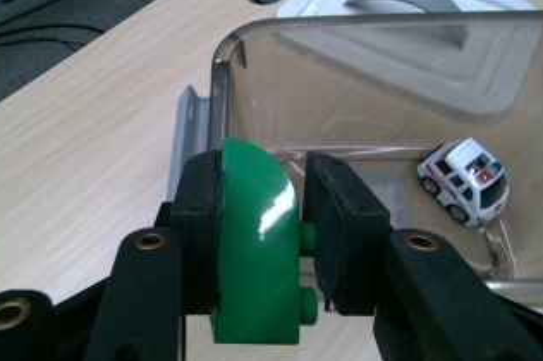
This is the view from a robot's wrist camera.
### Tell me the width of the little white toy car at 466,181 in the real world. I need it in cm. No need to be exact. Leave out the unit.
6

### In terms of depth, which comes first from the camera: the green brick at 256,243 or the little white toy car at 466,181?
green brick

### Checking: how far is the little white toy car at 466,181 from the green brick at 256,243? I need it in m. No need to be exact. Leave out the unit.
0.24

